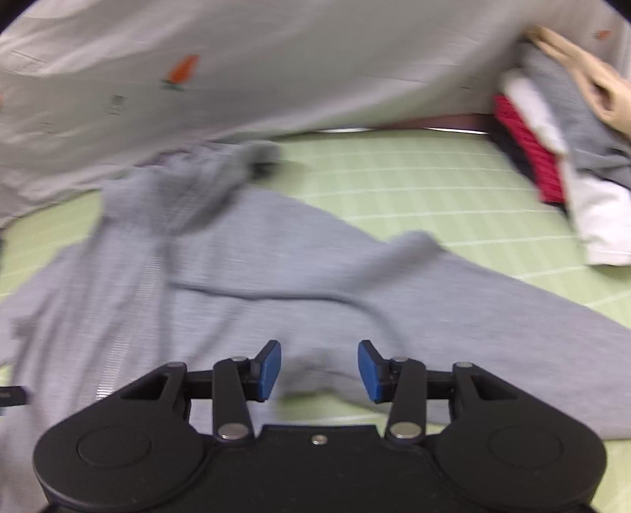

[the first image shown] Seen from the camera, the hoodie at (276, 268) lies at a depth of 242 mm.
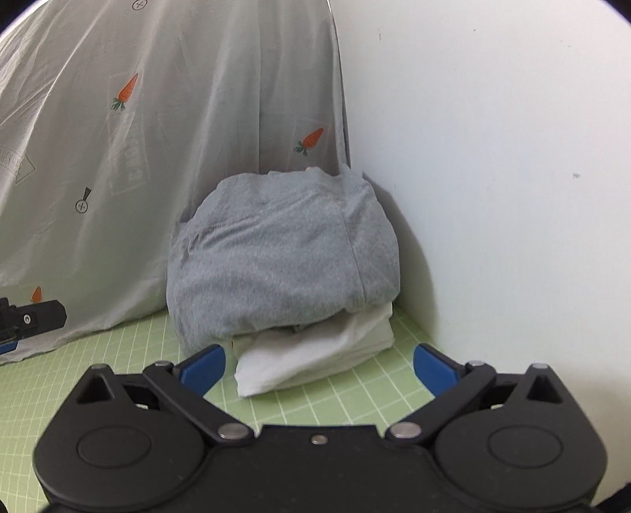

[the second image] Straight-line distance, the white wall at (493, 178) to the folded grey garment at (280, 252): 252 mm.
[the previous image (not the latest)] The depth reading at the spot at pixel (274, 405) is 176 mm.
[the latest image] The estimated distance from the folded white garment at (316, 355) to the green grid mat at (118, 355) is 423 mm.
